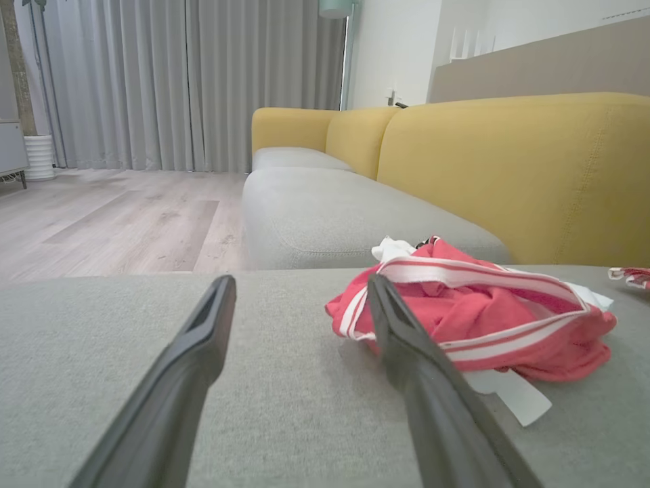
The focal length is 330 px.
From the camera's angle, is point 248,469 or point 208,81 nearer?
point 248,469

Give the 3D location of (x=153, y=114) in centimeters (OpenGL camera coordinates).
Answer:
(-174.5, 131.8, -327.9)

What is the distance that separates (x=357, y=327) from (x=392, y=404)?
6.1cm

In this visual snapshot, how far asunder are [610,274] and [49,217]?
2332 mm

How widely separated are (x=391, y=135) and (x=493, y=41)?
79.9cm

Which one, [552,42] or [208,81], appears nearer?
[552,42]

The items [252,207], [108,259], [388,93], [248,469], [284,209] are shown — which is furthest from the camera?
[388,93]

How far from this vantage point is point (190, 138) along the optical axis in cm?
343.2

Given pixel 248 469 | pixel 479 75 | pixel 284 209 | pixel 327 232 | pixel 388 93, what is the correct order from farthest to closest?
pixel 388 93, pixel 479 75, pixel 284 209, pixel 327 232, pixel 248 469

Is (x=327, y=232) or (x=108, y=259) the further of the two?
(x=108, y=259)

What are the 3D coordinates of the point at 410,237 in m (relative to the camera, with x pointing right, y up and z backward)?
(0.186, 0.014, -0.742)

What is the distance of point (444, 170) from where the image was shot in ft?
3.824

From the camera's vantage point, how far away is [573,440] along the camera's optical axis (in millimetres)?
227

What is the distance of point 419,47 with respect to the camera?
1.985 metres

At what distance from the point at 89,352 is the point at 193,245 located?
1.339 m

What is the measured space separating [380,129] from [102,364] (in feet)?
5.646

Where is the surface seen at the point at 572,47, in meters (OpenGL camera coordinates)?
(0.766, 0.608, -1.071)

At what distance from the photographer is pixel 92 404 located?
21.3 cm

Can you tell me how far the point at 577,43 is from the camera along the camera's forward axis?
3.449ft

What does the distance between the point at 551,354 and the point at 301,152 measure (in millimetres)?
2369

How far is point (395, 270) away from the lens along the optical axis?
267 mm

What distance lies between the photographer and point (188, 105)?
10.919 ft

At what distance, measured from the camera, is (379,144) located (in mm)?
1768
